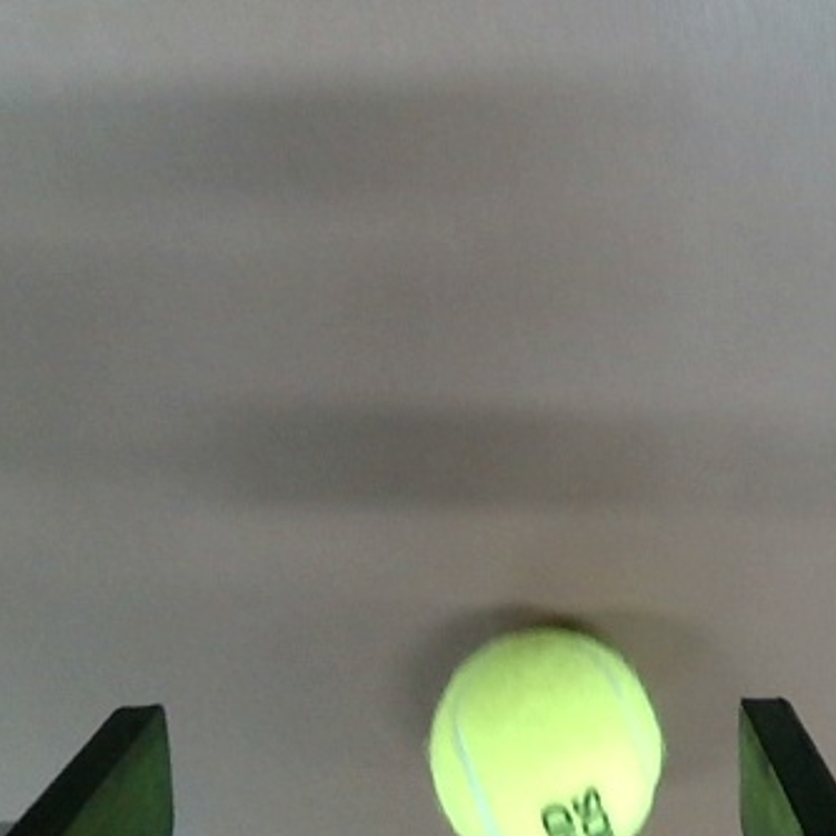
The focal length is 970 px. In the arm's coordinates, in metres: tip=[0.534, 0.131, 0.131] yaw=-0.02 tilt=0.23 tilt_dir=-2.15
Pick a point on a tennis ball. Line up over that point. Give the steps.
Tennis ball: pixel (544, 737)
Where the gripper would land: (531, 434)
Offset right in the picture ~ 0.008 m
Offset up in the picture ~ -0.067 m
Picture right, in the arm's axes = (cos(yaw), sin(yaw)) = (cos(-0.02), sin(-0.02)) = (1.000, -0.020)
Picture up, in the arm's axes = (-sin(yaw), cos(yaw)) = (0.020, 1.000)
Move = offset right * picture right + offset up * picture up = 0.008 * (1.000, -0.020) + (-0.067) * (0.020, 1.000) = (0.007, -0.067) m
New position = tip + move = (0.534, 0.131) + (0.007, -0.067) = (0.541, 0.064) m
Distance to move = sqrt(0.007**2 + (-0.067)**2) = 0.067 m
Lined up before the move (within 0.02 m)? 0.067 >= 0.02, so no
